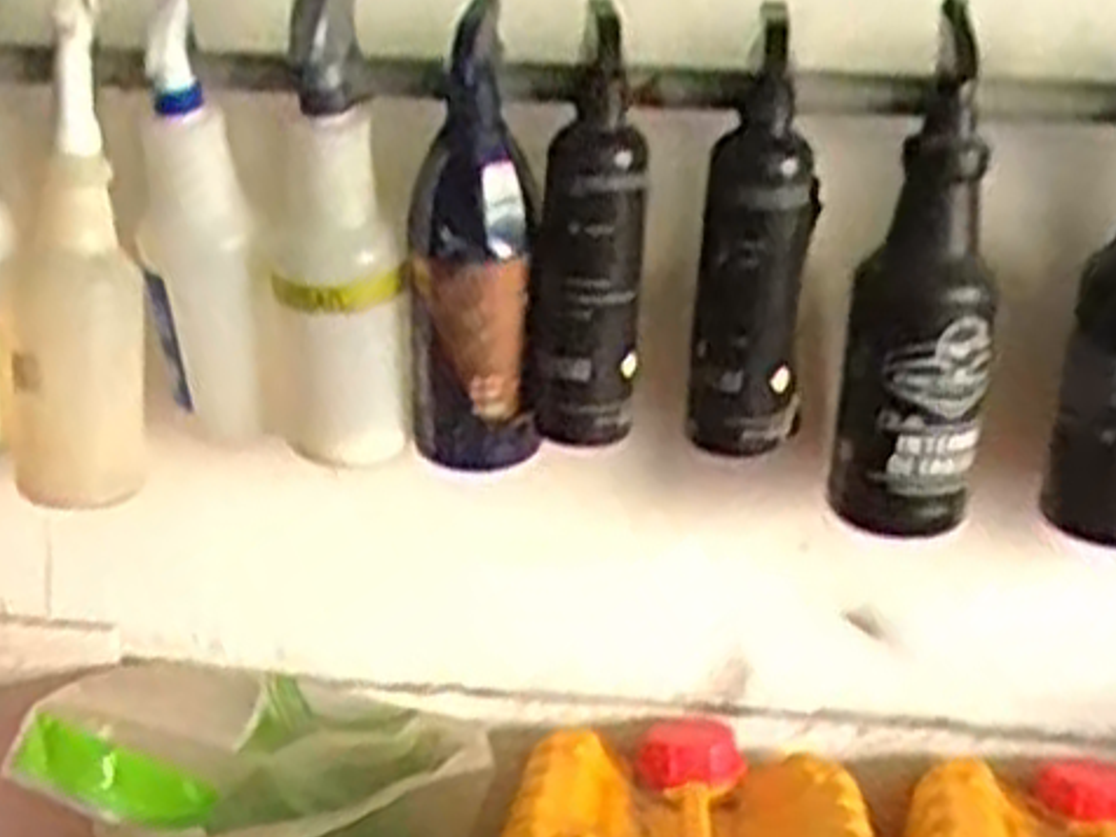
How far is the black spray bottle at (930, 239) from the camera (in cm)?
93.9
